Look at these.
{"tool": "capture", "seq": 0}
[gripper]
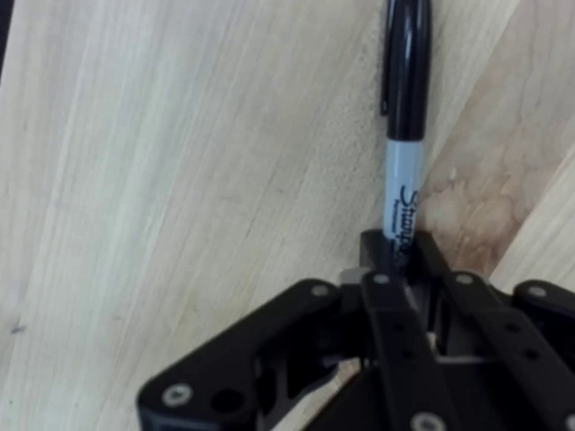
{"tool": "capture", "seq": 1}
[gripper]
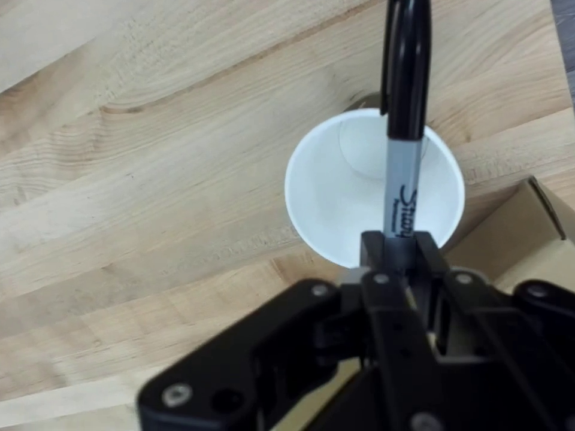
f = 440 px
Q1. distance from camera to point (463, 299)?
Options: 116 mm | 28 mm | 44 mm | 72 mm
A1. 116 mm

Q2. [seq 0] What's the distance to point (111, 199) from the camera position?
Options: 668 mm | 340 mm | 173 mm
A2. 173 mm

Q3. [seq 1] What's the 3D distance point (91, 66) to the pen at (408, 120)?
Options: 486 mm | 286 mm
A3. 286 mm

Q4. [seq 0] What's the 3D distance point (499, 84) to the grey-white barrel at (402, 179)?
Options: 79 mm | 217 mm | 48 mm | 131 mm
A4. 48 mm

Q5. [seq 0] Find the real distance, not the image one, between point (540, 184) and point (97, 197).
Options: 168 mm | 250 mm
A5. 168 mm

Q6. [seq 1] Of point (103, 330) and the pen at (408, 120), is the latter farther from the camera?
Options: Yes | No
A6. No

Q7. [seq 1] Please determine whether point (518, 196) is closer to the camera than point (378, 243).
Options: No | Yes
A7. No

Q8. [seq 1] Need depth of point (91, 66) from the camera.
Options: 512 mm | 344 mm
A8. 344 mm

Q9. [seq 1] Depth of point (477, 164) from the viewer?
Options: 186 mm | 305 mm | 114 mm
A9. 305 mm

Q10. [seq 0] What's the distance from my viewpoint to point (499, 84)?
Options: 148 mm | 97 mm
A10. 148 mm

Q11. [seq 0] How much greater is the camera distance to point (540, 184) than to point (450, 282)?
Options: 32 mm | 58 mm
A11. 32 mm

